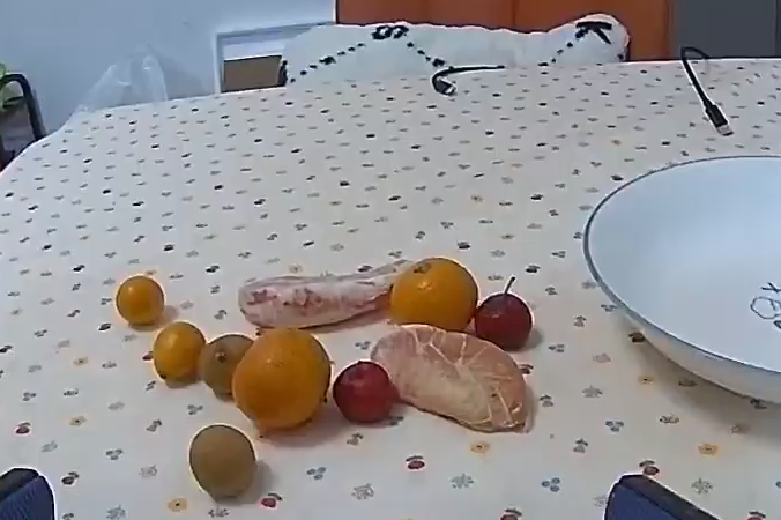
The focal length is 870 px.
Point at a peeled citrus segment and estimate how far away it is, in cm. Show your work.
Pixel: (453, 378)
Edge pixels: (438, 415), (468, 334)
Span in pixels = √((468 − 438)² + (415 − 334)²) = 86 px
True span ≈ 3.6 cm
Distance = focal length × true span / span in pixels = 870 × 3.6 / 86 = 36.4 cm
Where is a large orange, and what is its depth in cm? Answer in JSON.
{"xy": [281, 378], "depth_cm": 33.9}
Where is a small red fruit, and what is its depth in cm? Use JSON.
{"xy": [365, 391], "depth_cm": 34.7}
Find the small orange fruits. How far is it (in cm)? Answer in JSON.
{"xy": [140, 299], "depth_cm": 43.8}
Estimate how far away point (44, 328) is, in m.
0.454
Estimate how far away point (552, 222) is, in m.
0.483
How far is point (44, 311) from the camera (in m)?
0.472
